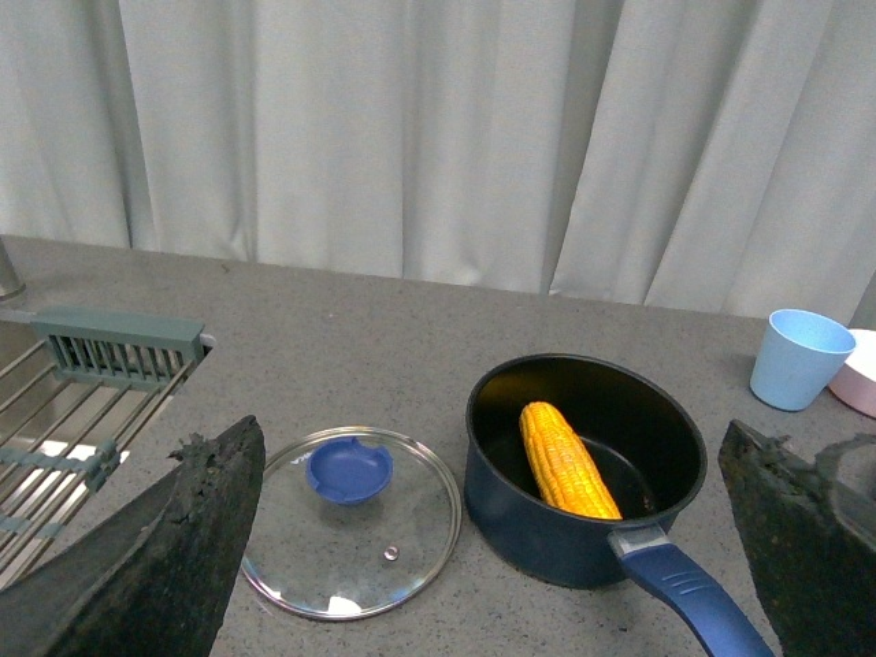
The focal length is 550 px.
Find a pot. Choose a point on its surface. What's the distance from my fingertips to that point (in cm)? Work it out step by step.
Where the fingertips would meet: at (492, 436), depth ≈ 10.2 cm
Pot: at (548, 513), depth ≈ 33.3 cm
Ahead = object depth − fingertip depth = 33.3 − 10.2 = 23.1 cm
Right of the fingertips ≈ 5.8 cm
Down from the fingertips ≈ 9.0 cm
Straight-line distance = √(ahead² + right² + down²) = √(23.1² + 5.8² + 9.0²) = 25.5 cm
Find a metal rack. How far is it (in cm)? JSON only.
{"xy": [67, 411], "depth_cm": 58.9}
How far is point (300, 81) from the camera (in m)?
0.611
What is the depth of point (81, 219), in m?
0.757
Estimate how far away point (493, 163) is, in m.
0.631
